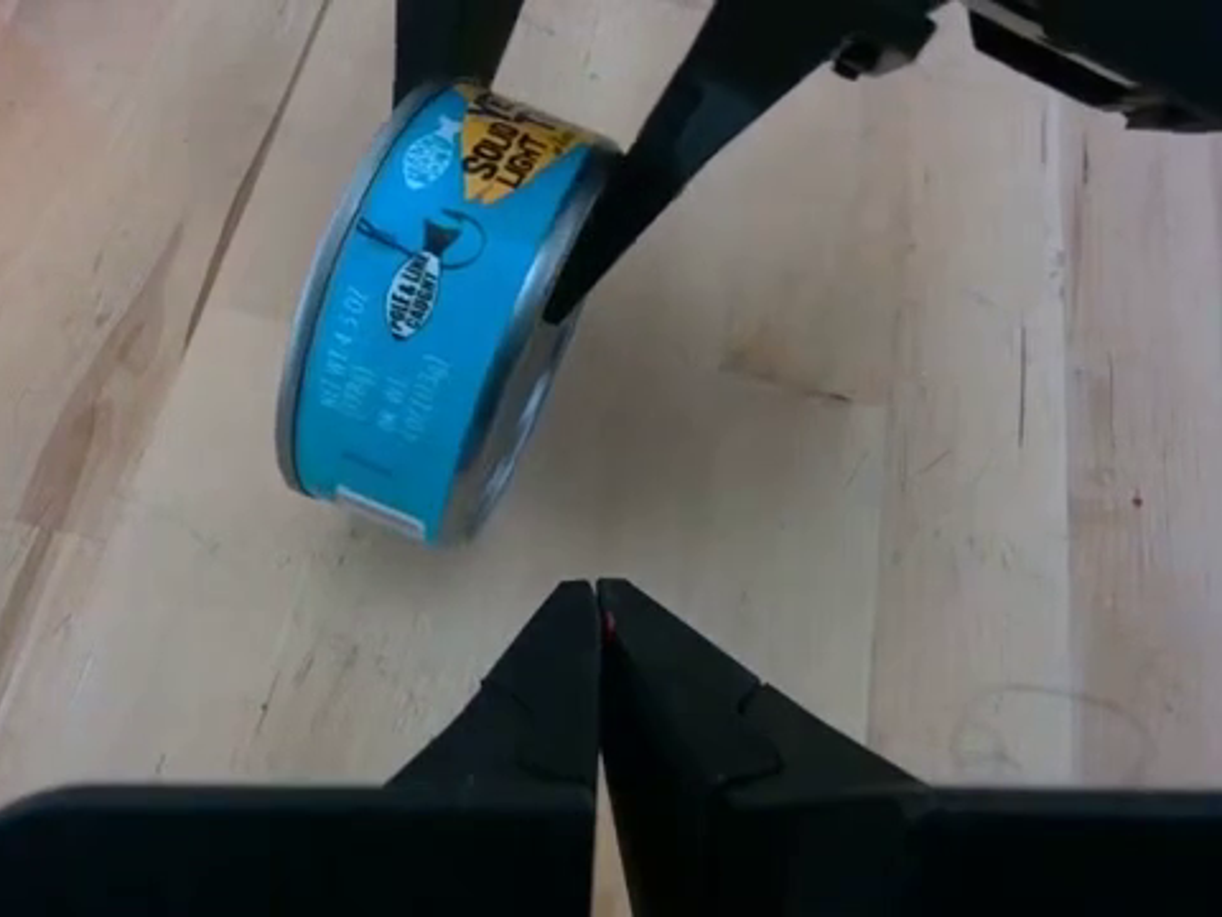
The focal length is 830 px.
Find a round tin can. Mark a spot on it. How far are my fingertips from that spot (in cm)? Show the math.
Where the fingertips would meet: pixel (597, 609), depth ≈ 11.0 cm
Round tin can: pixel (426, 347), depth ≈ 12.3 cm
Ahead = object depth − fingertip depth = 12.3 − 11.0 = 1.3 cm
Right of the fingertips ≈ -2.4 cm
Down from the fingertips ≈ -3.7 cm
Distance = √(ahead² + right² + down²) = √(1.3² + (-2.4)² + (-3.7)²) = 4.6 cm
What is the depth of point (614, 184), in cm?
14.5
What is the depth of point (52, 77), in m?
0.231
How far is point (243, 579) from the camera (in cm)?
18.5
